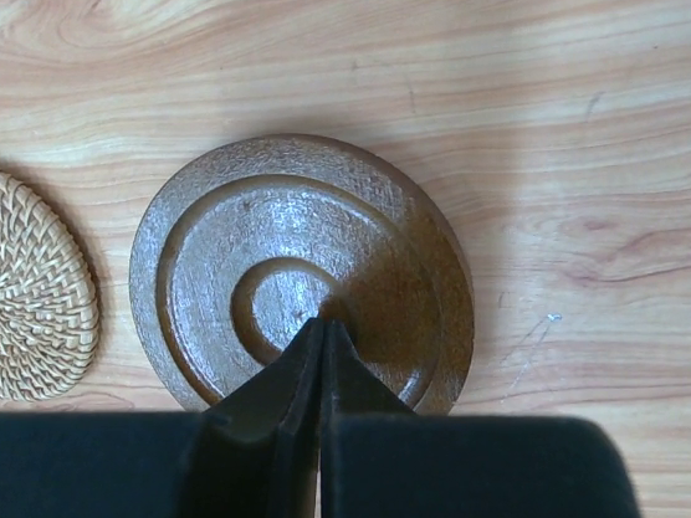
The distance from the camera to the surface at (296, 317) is 5.7 inches.
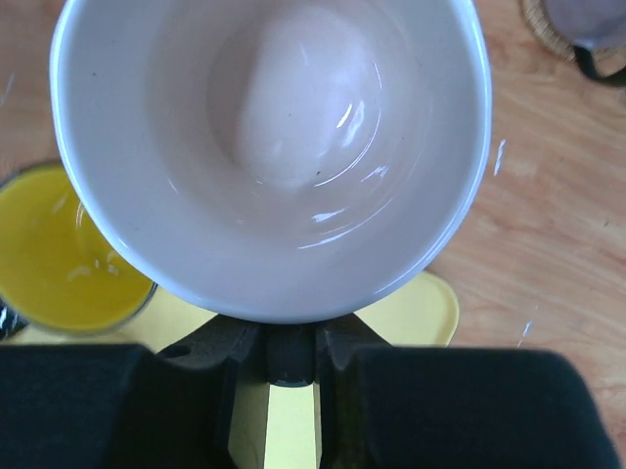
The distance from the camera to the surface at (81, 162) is 3.0 inches.
